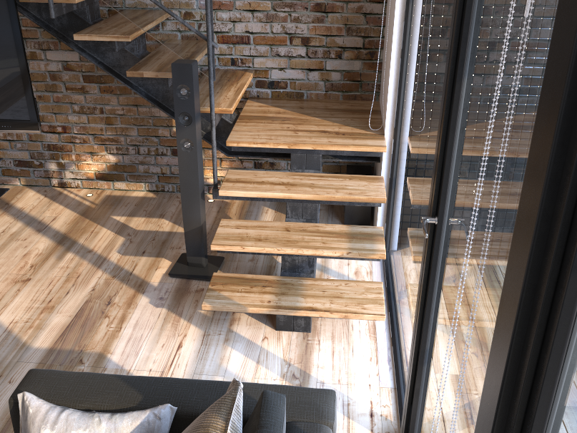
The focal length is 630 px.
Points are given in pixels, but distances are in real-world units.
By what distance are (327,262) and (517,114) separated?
2.60 m

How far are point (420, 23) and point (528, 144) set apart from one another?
1.74 m

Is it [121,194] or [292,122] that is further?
[121,194]

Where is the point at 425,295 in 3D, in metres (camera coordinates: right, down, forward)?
(0.47, 0.27, 2.19)

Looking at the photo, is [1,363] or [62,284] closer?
[1,363]

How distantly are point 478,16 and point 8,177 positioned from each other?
4.04 meters

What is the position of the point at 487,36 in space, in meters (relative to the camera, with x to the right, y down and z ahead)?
(0.48, -0.43, 1.54)

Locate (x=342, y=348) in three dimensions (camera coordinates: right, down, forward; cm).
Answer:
(26, 64, 306)

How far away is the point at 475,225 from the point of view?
5.13 ft

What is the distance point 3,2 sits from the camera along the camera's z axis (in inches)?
127

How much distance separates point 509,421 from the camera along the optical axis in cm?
107

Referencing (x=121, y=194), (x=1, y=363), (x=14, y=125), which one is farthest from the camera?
(x=121, y=194)

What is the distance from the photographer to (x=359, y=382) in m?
2.84

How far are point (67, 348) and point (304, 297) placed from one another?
1.17m

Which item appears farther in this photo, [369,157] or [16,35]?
[369,157]

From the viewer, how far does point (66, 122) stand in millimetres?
4511

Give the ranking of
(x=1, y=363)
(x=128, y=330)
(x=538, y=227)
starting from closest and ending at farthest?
1. (x=538, y=227)
2. (x=1, y=363)
3. (x=128, y=330)

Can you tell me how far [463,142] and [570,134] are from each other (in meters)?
0.92

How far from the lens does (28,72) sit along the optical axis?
338 cm

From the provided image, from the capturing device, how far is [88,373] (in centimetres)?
199

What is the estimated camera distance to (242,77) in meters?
4.04

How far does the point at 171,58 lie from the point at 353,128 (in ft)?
3.72

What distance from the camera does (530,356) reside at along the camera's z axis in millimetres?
984
